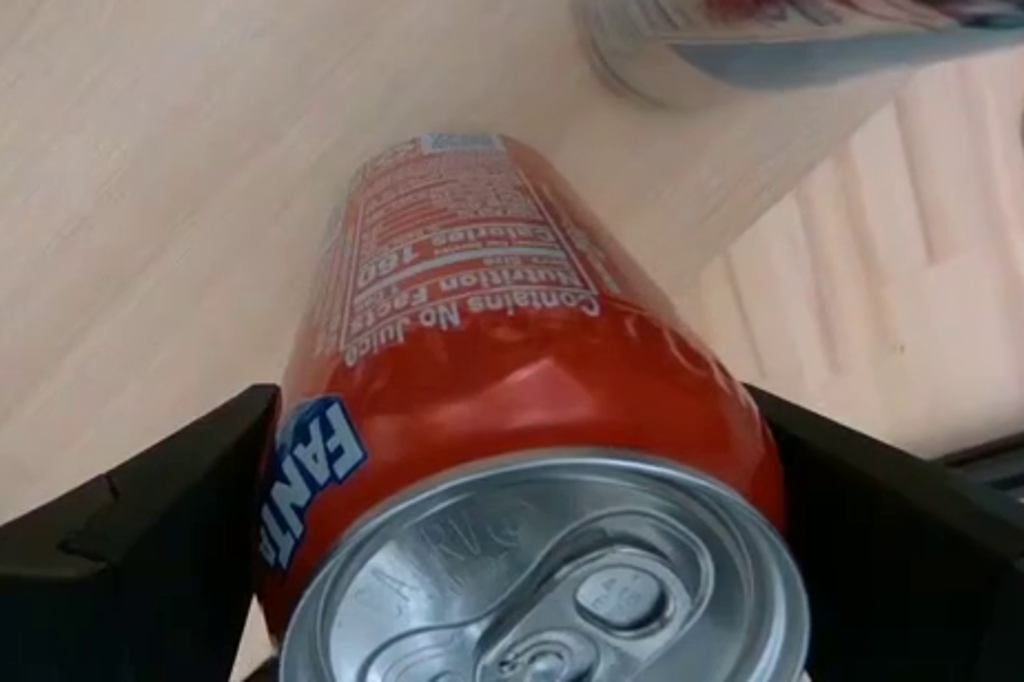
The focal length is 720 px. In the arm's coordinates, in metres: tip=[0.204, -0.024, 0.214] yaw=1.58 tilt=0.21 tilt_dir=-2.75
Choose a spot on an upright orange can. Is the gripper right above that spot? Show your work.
Upright orange can: at (504, 373)
Going straight down, the gripper lands at: (510, 410)
Error right in the picture ≈ -0.002 m
Error up in the picture ≈ 0.016 m
Picture right, in the arm's axes = (cos(yaw), sin(yaw)) = (cos(1.58), sin(1.58)) = (-0.009, 1.000)
Picture up, in the arm's axes = (-sin(yaw), cos(yaw)) = (-1.000, -0.009)
Move = error right × picture right + error up × picture up = -0.002 × (-0.009, 1.000) + 0.016 × (-1.000, -0.009) = (-0.016, -0.002) m
New position = tip + move = (0.204, -0.024) + (-0.016, -0.002) = (0.188, -0.026) m
Length of the move = √((-0.016)² + (-0.002)²) = 0.016 m
Lined up (within 0.02 m)? 0.016 < 0.02, so yes
